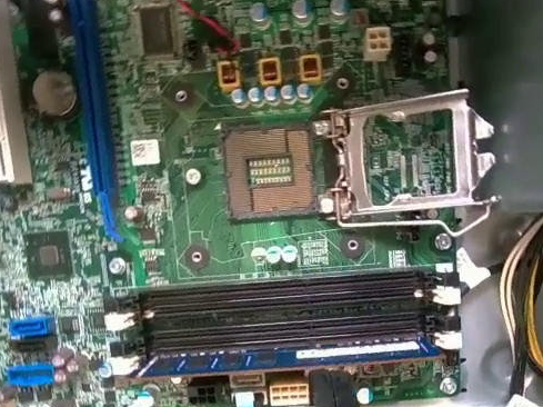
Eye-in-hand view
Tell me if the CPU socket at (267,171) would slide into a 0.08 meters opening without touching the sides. yes
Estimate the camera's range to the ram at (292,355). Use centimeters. The ram at (292,355) sits about 19.8 centimeters away.
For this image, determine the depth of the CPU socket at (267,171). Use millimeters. The camera is 205 millimeters from the CPU socket at (267,171).
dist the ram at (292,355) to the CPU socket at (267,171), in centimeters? Roughly 8.5 centimeters.
